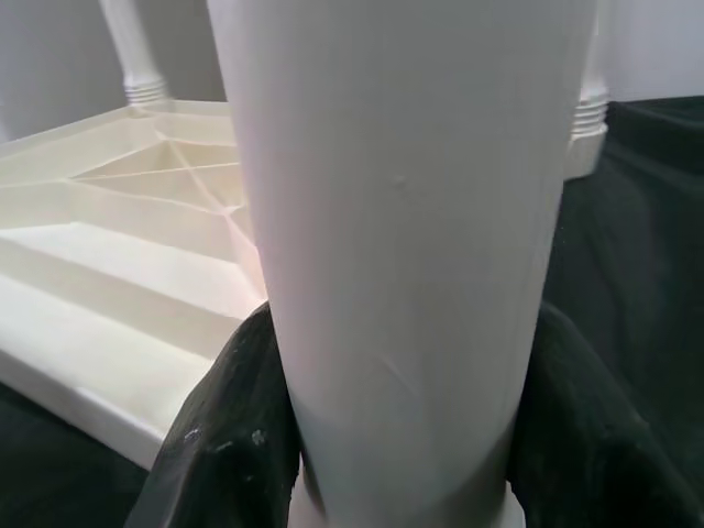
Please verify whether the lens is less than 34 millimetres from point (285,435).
nope
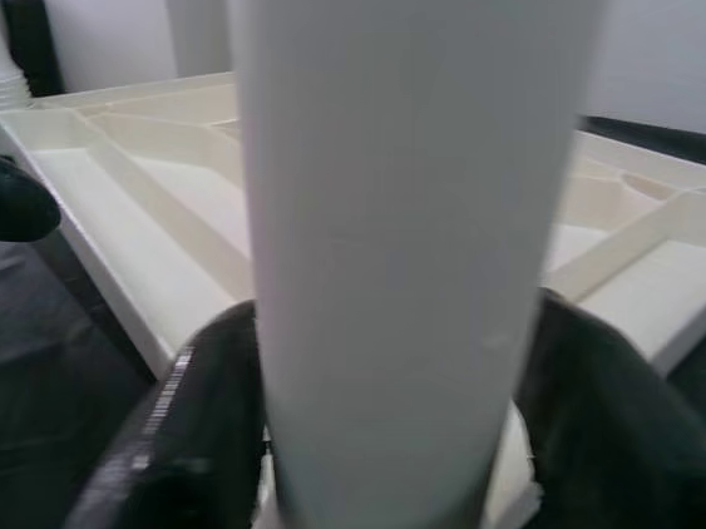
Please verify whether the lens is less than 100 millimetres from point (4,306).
nope
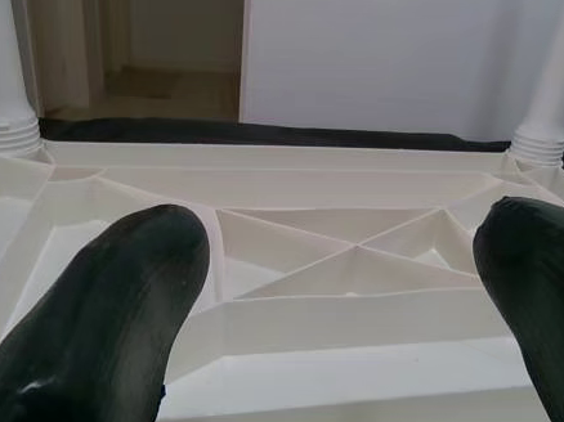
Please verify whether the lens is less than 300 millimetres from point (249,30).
nope
